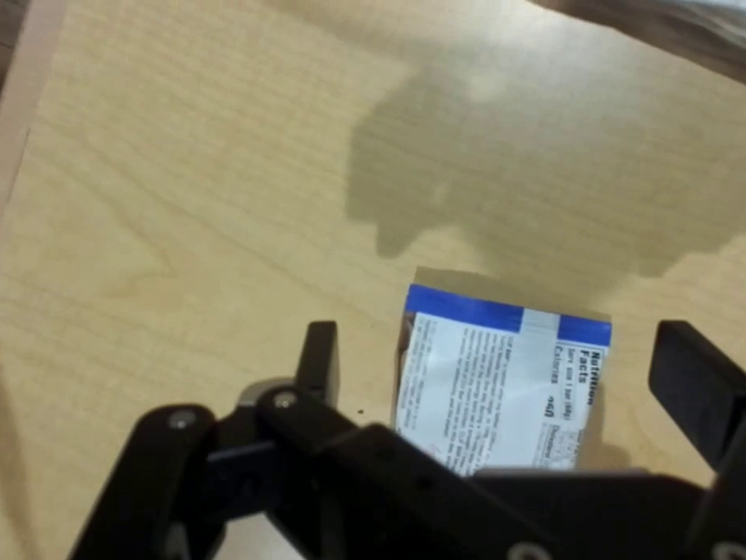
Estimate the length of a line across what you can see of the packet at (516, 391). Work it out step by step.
True size ≈ 7.0 cm
Endpoints: (398, 367), (592, 408)
Size in the image = √((592 - 398)² + (408 - 367)²) = 198 px
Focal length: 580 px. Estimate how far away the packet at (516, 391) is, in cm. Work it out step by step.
Distance from the camera = focal length · true size / size in the image = 580 · 7.0 / 198 = 20.5 cm
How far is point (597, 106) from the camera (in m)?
0.207
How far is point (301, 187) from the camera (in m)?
0.221
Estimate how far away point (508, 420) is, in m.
0.209
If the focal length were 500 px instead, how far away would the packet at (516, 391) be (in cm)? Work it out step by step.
Distance from the camera = focal length · true size / size in the image = 500 · 7.0 / 198 = 17.7 cm
